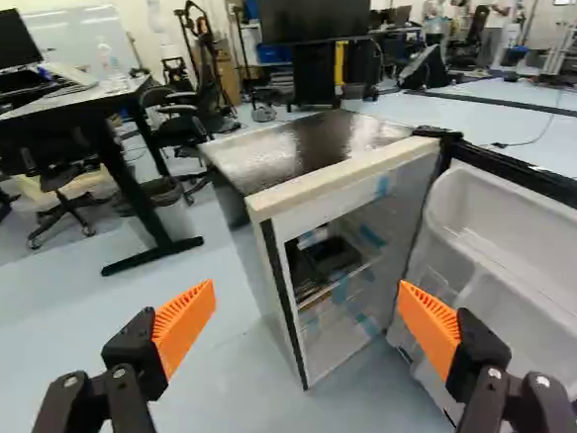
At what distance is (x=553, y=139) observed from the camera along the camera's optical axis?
225.4cm

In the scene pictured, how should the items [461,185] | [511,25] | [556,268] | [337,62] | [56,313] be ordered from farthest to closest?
[511,25]
[337,62]
[56,313]
[461,185]
[556,268]

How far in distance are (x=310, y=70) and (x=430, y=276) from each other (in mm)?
4158

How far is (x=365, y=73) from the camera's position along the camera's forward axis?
159.79 inches

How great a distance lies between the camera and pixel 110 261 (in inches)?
59.95

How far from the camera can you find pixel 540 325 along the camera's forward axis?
1.214 ft

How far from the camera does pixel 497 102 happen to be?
3471 mm

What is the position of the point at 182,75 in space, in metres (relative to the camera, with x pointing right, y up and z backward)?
(-1.278, 1.708, -3.099)

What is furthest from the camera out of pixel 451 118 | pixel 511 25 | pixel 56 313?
pixel 511 25

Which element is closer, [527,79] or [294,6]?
[294,6]

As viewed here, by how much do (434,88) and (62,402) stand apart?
19.524 feet

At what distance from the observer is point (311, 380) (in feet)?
2.581

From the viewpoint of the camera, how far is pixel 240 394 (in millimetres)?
820

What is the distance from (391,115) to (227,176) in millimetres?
3748

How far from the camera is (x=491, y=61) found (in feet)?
19.593

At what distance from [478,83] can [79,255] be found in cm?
661.9

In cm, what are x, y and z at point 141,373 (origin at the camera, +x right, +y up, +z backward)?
(-6.8, -7.3, -10.8)

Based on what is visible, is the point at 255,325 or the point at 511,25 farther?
the point at 511,25

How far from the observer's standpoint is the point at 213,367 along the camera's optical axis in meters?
0.913

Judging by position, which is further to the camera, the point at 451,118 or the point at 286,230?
the point at 451,118

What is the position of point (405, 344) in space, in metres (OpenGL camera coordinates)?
(0.415, -0.457, -0.776)

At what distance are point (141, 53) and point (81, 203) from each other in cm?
299.2

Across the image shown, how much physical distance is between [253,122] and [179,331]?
3.977 metres
